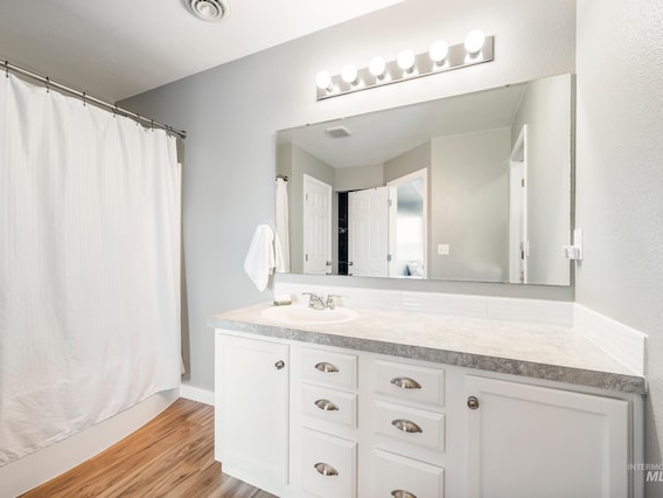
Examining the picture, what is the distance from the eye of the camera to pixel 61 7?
1.62 meters

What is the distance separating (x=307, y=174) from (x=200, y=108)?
1121mm

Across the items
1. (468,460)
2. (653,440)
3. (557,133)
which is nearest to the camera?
(653,440)

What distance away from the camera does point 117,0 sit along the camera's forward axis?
1.58 meters

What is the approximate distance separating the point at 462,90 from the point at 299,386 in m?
1.60

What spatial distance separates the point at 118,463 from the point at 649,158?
2.55m

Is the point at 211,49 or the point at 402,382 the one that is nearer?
the point at 402,382

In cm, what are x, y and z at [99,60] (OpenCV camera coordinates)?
(-165, -134, 208)

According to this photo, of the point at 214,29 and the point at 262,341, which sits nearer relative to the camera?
the point at 262,341

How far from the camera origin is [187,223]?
2350mm

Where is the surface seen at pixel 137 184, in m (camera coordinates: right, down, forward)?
(-1.31, -0.43, 1.97)

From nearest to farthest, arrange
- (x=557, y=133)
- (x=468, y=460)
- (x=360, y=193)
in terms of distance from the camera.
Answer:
(x=468, y=460) < (x=557, y=133) < (x=360, y=193)

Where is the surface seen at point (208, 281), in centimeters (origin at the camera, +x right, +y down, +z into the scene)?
(-94, 24, 226)

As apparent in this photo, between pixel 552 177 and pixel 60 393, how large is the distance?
265 cm

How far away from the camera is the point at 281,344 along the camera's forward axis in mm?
1307

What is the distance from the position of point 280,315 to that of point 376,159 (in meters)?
1.01

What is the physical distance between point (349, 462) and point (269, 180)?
1.62 metres

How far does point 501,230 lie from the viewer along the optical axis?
4.72ft

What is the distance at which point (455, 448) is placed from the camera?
1.01 metres

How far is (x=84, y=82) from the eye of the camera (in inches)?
92.6

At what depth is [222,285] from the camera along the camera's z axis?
2208 mm

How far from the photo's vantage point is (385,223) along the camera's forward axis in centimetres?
167

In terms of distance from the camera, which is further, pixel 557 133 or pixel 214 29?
pixel 214 29
